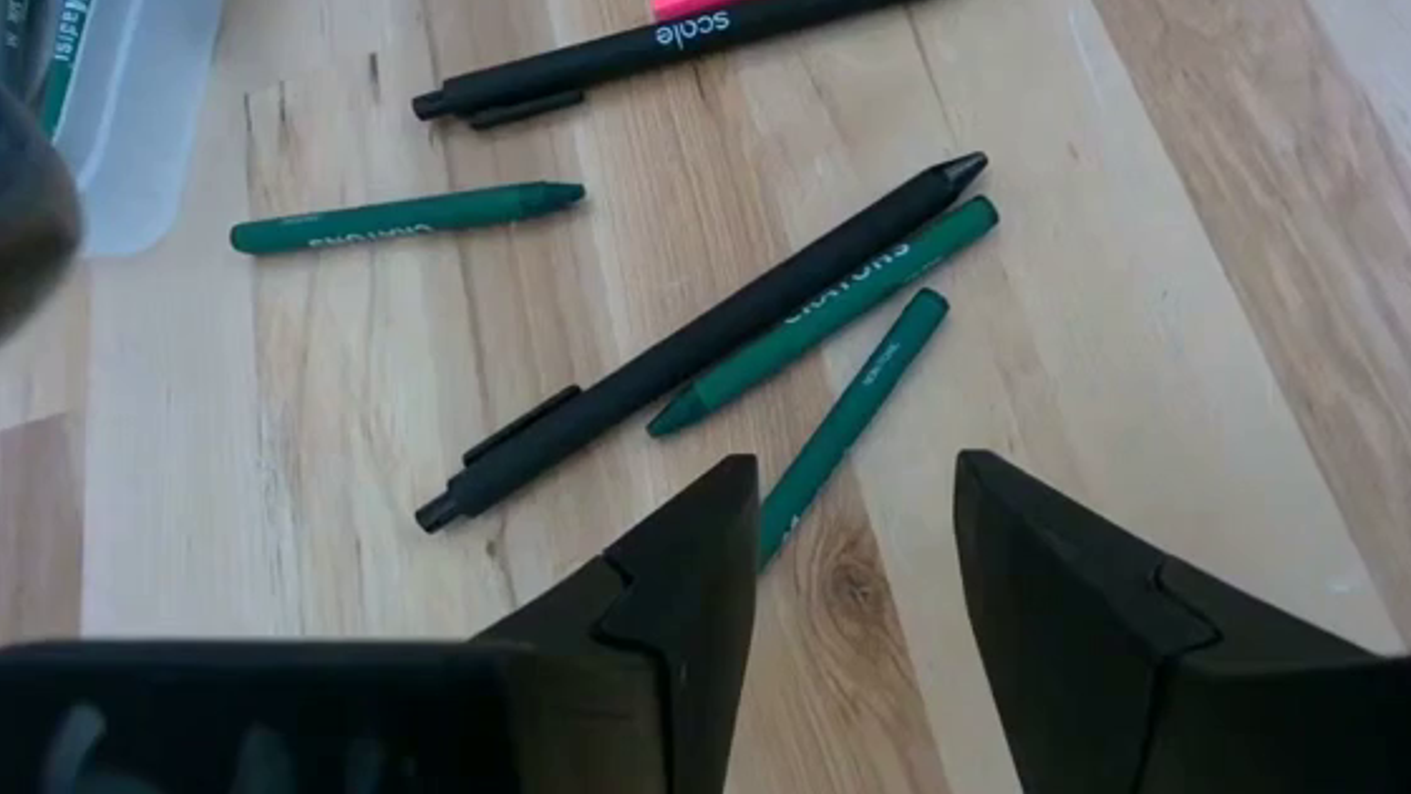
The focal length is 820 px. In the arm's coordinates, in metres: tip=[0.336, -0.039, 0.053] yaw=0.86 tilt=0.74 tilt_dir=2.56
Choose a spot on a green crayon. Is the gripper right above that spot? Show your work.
Green crayon: at (845, 424)
Going straight down, the gripper lands at: (875, 555)
Error right in the picture ≈ -0.005 m
Error up in the picture ≈ 0.025 m
Picture right, in the arm's axes = (cos(yaw), sin(yaw)) = (cos(0.86), sin(0.86)) = (0.652, 0.758)
Picture up, in the arm's axes = (-sin(yaw), cos(yaw)) = (-0.758, 0.652)
Move = error right * picture right + error up * picture up = -0.005 * (0.652, 0.758) + 0.025 * (-0.758, 0.652) = (-0.022, 0.013) m
Goal = tip + move = (0.336, -0.039) + (-0.022, 0.013) = (0.314, -0.026) m
Distance to move = sqrt((-0.022)^2 + 0.013^2) = 0.026 m
Lined up (within 0.02 m)? 0.026 >= 0.02, so no
